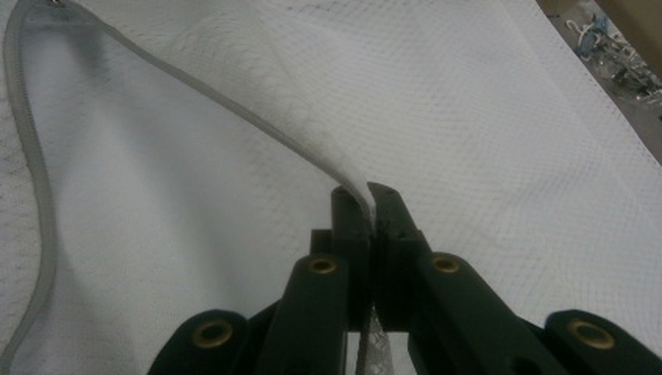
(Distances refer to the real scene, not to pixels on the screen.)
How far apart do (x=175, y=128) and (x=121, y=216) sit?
53 millimetres

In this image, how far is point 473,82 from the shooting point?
0.268 metres

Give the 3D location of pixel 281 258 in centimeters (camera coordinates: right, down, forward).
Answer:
(-2.5, 3.6, 17.2)

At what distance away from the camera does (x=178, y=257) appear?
157mm

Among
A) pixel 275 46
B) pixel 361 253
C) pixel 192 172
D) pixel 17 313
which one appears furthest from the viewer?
pixel 275 46

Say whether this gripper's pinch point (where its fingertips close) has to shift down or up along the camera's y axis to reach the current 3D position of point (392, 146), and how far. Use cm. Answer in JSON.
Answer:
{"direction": "up", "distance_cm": 3.3}

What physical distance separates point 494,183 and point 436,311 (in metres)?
0.197

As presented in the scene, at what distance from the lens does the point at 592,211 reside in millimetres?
251

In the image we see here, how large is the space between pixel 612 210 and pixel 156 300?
314 mm

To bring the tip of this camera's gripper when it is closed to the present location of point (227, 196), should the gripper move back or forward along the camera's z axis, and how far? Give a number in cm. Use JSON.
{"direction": "forward", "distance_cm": 6.3}

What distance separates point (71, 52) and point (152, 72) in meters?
0.041

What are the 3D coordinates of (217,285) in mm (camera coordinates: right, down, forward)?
(-52, 46, 158)

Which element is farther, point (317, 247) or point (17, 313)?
point (17, 313)

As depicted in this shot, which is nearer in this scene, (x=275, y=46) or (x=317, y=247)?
(x=317, y=247)

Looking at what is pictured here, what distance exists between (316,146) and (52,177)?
0.129 m

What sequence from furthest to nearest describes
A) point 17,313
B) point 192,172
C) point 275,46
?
point 275,46 > point 192,172 > point 17,313

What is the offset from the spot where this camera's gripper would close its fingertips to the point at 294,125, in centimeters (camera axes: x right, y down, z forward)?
(-2.2, -2.9, 1.0)

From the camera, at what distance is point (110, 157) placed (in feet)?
0.546

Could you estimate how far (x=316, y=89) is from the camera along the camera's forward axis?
0.731 feet

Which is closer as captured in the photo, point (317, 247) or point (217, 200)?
point (317, 247)

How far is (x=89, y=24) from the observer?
0.187m

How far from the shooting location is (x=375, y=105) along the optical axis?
232 mm

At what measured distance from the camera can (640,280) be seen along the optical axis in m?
0.239

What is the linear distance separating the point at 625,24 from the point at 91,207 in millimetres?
1661

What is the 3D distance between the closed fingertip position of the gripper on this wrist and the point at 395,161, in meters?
0.113

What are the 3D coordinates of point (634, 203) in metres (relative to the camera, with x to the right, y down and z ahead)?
(0.242, 0.013, 0.268)

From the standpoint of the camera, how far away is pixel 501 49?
295 millimetres
